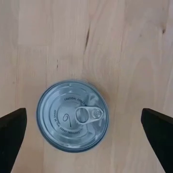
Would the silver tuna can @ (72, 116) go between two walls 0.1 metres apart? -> yes
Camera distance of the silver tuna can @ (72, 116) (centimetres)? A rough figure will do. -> Looks like 17 centimetres.
